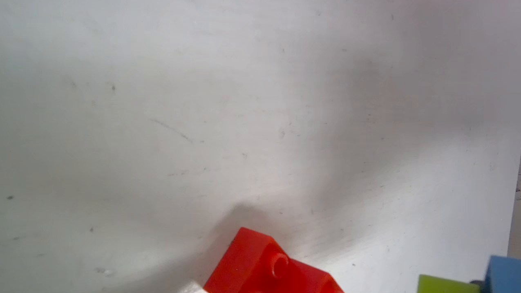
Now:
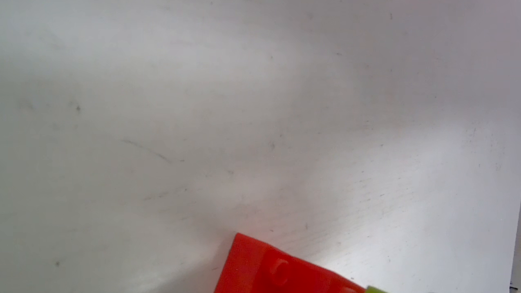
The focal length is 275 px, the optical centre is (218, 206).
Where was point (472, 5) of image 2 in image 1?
[468, 9]
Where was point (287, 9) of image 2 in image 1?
[298, 6]
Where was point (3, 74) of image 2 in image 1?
[51, 54]
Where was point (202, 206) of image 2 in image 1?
[219, 186]
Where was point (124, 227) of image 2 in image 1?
[149, 200]
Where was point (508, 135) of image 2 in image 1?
[502, 136]
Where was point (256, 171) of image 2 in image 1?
[268, 155]
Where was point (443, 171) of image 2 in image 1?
[439, 166]
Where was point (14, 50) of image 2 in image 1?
[61, 33]
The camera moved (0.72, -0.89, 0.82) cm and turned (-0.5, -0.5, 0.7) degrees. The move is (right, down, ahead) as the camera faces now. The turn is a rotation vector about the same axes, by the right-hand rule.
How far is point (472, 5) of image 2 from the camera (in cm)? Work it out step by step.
In image 1: (468, 9)
Lens distortion: small, but non-square pixels can throw off triangulation
Depth ≈ 22.1 cm
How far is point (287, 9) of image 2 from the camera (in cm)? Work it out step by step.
In image 1: (298, 6)
Lens distortion: small, but non-square pixels can throw off triangulation
Depth ≈ 11.5 cm
